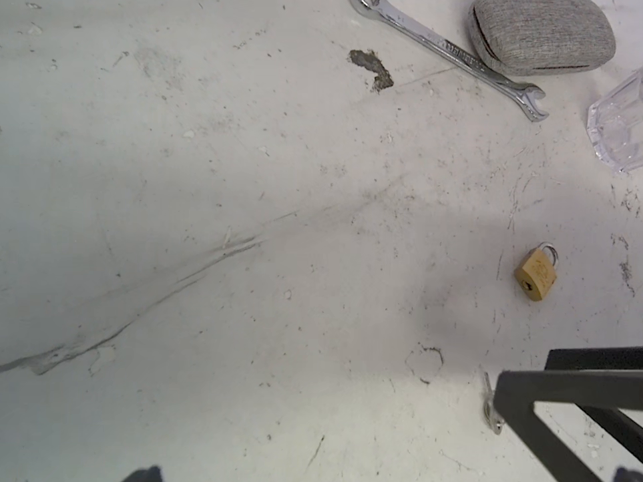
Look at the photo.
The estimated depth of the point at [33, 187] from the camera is 19 centimeters.
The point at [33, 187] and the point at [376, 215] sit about 15 centimeters from each other.
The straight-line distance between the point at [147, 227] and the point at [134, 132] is 4 centimeters.
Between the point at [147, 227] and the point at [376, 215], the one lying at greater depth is the point at [376, 215].
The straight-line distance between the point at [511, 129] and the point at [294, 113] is 17 centimeters.
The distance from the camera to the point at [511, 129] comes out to 32 centimeters.
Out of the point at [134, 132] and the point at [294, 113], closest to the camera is the point at [134, 132].
